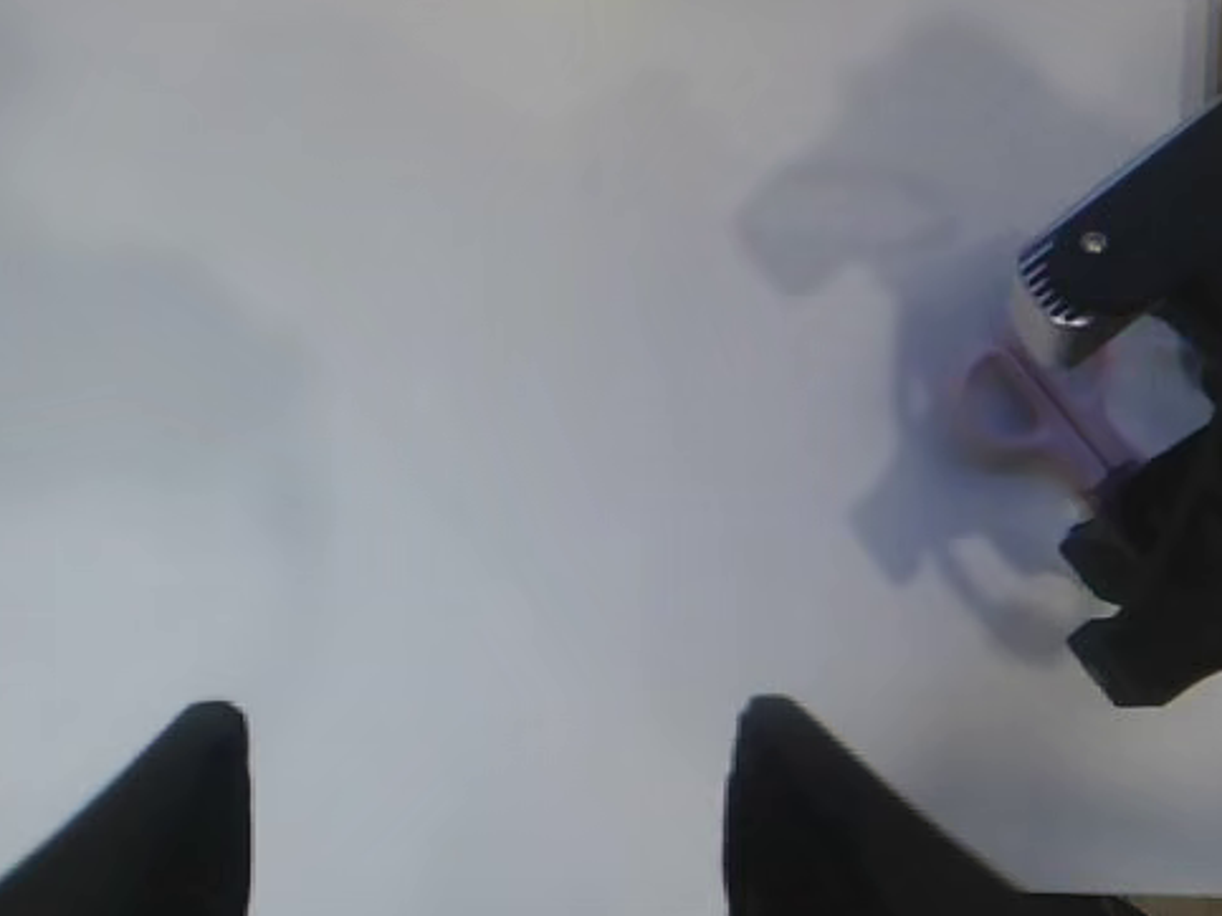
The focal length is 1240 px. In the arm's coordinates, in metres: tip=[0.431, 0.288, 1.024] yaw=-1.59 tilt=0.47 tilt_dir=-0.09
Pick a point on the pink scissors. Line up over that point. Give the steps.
Pink scissors: pixel (1066, 433)
Going straight down, the gripper lands at: (443, 646)
Offset right in the picture ≈ 0.189 m
Offset up in the picture ≈ 0.067 m
Picture right, in the arm's axes = (cos(yaw), sin(yaw)) = (cos(-1.59), sin(-1.59)) = (-0.019, -1.000)
Picture up, in the arm's axes = (-sin(yaw), cos(yaw)) = (1.000, -0.019)
Move = offset right · picture right + offset up · picture up = 0.189 · (-0.019, -1.000) + 0.067 · (1.000, -0.019) = (0.063, -0.190) m
Goal = tip + move = (0.431, 0.288) + (0.063, -0.190) = (0.494, 0.098) m
Distance to move = √(0.063² + (-0.190)²) = 0.200 m
Lined up before the move (within 0.02 m)? 0.200 ≥ 0.02, so no
